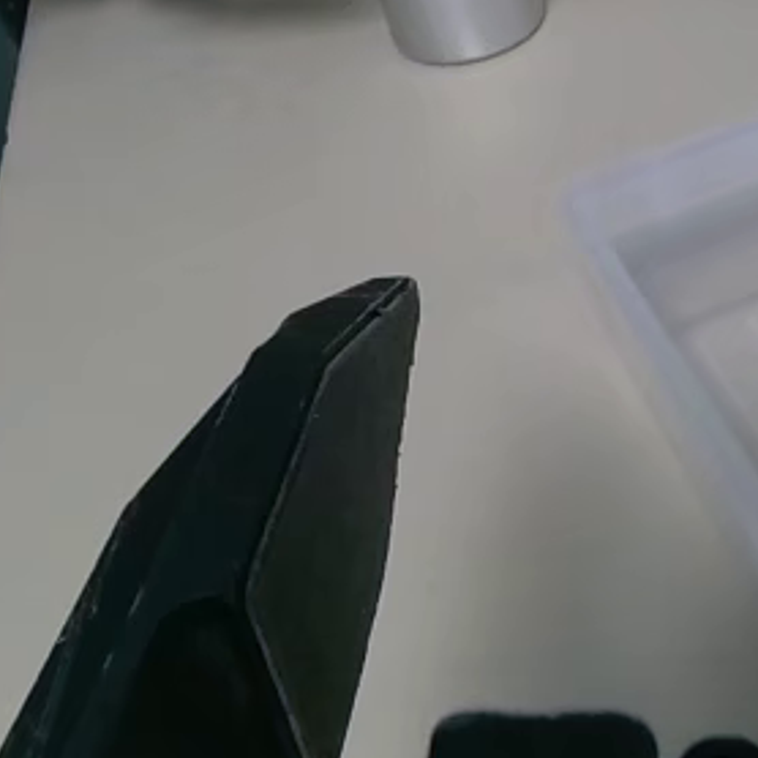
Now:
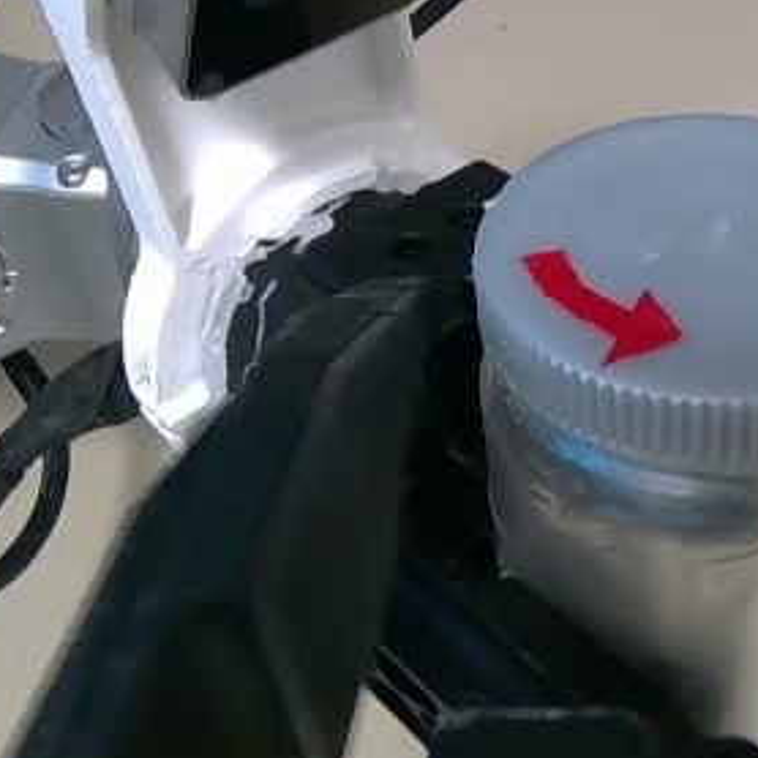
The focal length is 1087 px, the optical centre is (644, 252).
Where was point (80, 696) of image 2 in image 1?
on the gripper
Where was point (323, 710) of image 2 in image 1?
on the gripper
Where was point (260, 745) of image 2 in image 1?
on the gripper
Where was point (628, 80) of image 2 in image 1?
out of view
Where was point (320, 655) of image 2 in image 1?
on the gripper
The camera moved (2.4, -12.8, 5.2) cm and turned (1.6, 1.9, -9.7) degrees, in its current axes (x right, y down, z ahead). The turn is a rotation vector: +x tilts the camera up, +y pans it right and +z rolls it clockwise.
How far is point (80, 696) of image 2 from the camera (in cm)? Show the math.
Same point in image 1: it moves with the camera, so can't triangulate
Estimated depth ≈ 6.9 cm
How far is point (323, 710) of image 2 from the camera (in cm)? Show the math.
Same point in image 1: it moves with the camera, so can't triangulate
Estimated depth ≈ 8.5 cm
